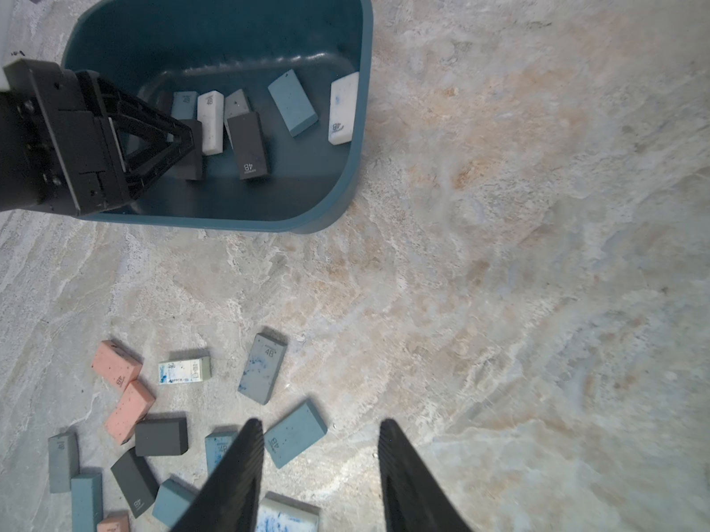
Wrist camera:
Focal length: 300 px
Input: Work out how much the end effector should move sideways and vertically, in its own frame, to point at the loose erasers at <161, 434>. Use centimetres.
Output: Move the gripper 13.2cm to the left and 13.5cm down.
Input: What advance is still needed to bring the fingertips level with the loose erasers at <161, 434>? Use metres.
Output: Approximately 0.097m.
